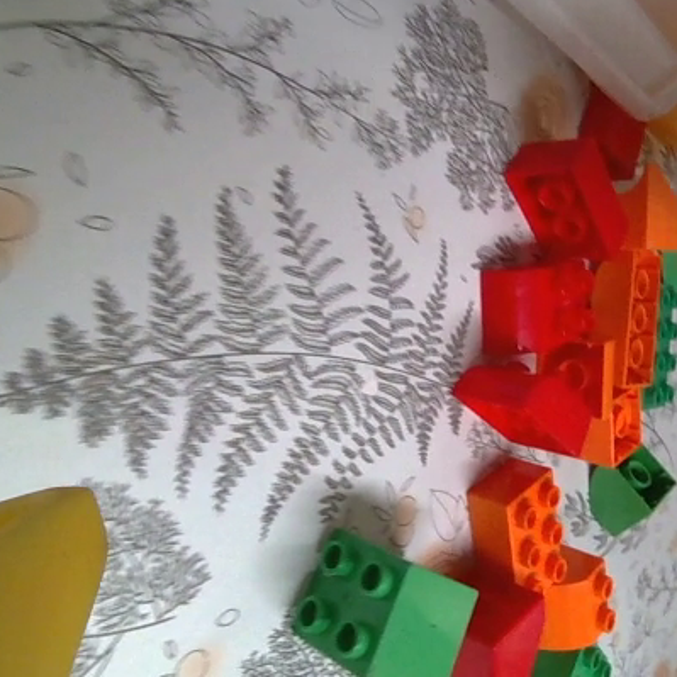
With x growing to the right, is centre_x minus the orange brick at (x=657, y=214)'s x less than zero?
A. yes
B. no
A.

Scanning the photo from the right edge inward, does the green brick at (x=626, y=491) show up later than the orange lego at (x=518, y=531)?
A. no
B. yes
A.

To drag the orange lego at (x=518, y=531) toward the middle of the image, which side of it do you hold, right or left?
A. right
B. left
B.

